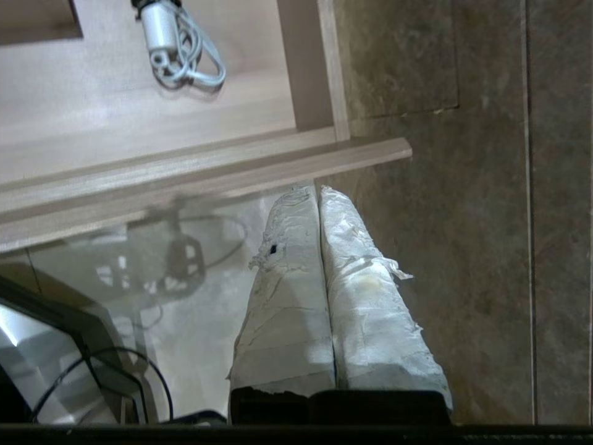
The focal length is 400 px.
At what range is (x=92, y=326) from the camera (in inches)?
25.25

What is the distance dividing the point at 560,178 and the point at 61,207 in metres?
0.431

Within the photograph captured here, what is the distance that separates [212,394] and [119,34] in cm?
75.3

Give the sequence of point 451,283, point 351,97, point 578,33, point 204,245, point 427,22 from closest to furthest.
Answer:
point 578,33 < point 427,22 < point 451,283 < point 351,97 < point 204,245

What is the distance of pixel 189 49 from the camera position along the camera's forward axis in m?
0.496

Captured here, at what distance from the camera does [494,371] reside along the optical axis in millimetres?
495

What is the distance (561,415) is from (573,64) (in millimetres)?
344

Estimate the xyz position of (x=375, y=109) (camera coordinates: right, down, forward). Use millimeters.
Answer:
(117, -169, 599)

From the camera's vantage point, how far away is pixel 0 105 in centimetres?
43.5

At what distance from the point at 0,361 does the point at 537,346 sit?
645 mm

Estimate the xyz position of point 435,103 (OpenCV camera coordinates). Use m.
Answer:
(0.164, -0.141, 0.477)

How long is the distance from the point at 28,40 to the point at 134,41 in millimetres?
113

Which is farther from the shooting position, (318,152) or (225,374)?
(225,374)

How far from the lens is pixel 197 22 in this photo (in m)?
0.496

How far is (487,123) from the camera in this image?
414 millimetres

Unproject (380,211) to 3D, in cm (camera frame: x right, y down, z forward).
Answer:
(13.7, -1.8, 66.3)

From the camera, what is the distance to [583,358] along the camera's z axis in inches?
14.87

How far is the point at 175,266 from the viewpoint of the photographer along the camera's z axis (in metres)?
0.799

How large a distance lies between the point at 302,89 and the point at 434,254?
0.286 meters

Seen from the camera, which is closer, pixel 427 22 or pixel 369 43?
pixel 427 22

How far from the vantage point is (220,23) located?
50.5 cm

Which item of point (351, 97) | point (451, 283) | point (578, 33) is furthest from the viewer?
point (351, 97)

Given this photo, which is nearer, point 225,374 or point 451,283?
point 451,283
